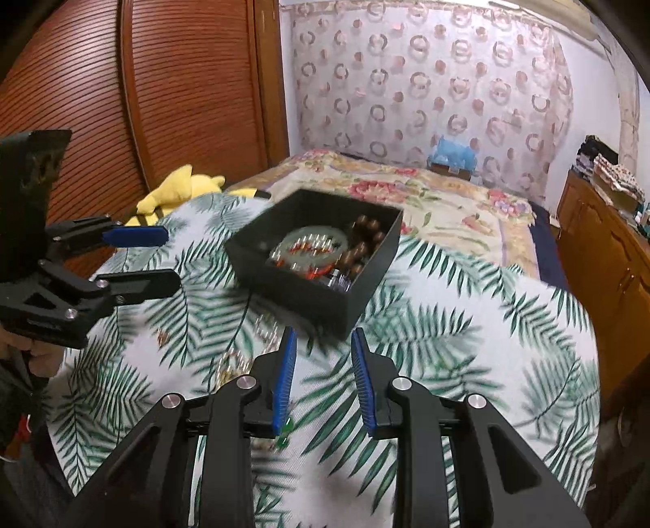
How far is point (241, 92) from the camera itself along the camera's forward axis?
0.976 meters

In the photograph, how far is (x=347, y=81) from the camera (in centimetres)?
158.5

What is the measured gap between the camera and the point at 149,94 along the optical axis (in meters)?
0.586

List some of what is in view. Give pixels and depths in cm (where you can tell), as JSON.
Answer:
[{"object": "yellow plush toy", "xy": [178, 191], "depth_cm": 62.3}, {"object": "black open box", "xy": [300, 288], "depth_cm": 18.8}, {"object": "pearl-and-gold necklace", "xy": [244, 357]}, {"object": "brown slatted door", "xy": [142, 102], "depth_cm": 57.6}, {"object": "small copper ring", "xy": [162, 336]}, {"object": "pale green bangle", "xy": [343, 241]}]

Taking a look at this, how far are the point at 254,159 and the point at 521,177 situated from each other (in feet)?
6.161

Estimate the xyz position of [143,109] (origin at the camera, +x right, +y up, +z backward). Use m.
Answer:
(-0.677, 0.619, -0.595)

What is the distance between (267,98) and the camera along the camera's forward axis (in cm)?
112.9

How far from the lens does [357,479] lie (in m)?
0.119

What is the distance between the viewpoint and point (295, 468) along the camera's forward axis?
0.127 meters

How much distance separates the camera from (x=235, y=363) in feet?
0.617

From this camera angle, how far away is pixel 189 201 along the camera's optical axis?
43.3cm

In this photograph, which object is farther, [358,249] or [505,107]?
[505,107]

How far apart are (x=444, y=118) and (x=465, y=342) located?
193.9cm

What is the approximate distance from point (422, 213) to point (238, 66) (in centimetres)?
113.7

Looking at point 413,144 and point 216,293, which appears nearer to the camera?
point 216,293

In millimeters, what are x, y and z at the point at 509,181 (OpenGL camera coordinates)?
(1411, 707, -1425)

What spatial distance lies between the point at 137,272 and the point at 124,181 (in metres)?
0.948

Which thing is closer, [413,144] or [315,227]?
[315,227]
